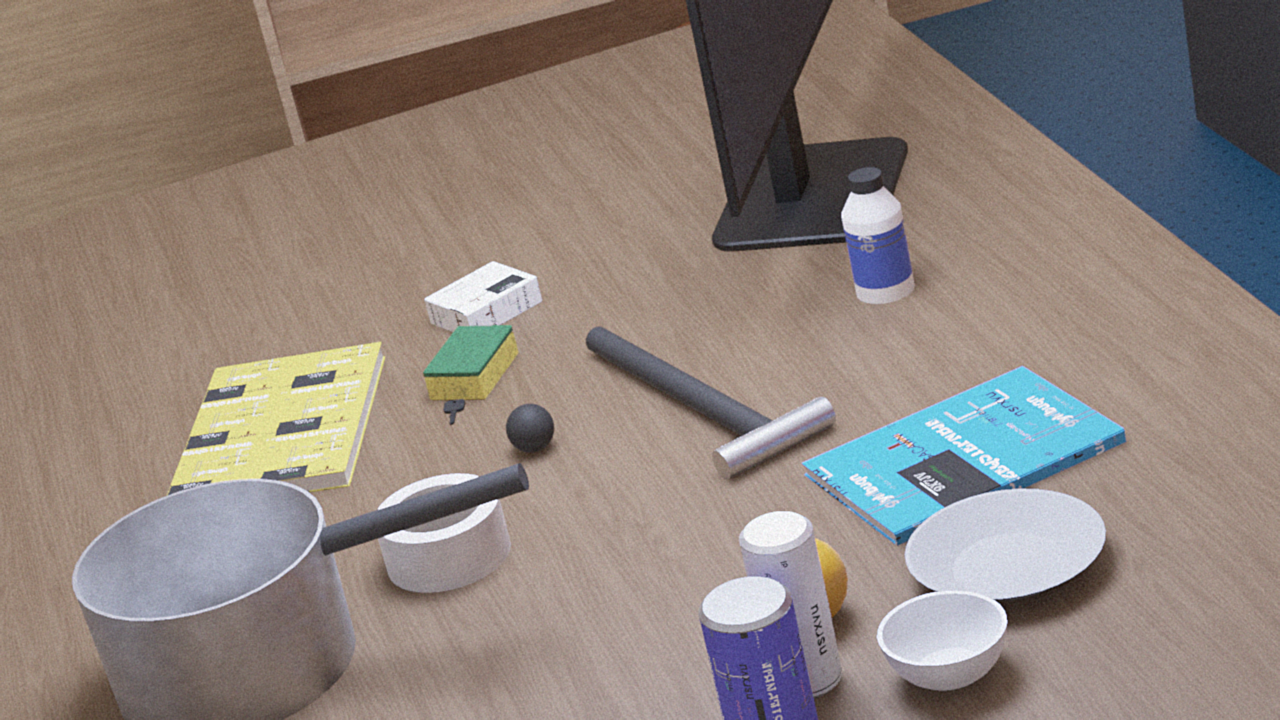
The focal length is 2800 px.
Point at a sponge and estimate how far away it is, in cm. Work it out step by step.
Position in the image: (470, 362)
Endpoints: (430, 362), (511, 362)
Size in pixels = 511 - 430 = 81 px
Real size ≈ 7.6 cm
Distance = focal length * real size / size in pixels = 2800 * 7.6 / 81 = 262.7 cm
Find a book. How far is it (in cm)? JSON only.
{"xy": [284, 420], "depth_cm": 255.9}
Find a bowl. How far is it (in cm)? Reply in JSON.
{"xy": [943, 638], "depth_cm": 205.0}
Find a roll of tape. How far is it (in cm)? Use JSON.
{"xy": [445, 543], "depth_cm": 225.0}
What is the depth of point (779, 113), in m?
2.668
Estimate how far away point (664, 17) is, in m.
3.891
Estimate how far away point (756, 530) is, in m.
1.995
